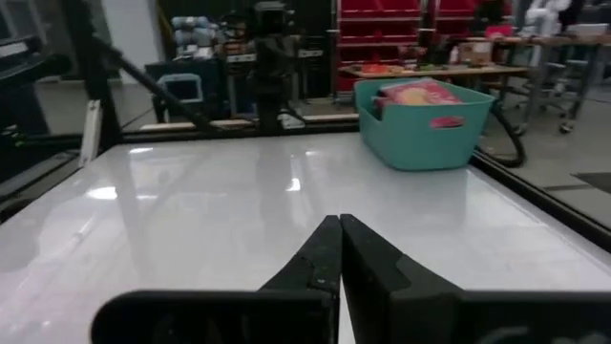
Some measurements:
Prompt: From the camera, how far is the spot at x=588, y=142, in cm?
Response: roughly 299.9 cm

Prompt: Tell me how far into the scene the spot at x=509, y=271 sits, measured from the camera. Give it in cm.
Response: roughly 30.7 cm

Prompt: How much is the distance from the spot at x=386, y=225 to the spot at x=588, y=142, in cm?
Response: roughly 375.1 cm

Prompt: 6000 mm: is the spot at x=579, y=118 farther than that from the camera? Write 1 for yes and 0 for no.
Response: 0

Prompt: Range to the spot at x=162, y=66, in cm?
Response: roughly 246.1 cm

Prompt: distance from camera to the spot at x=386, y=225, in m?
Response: roughly 0.386 m

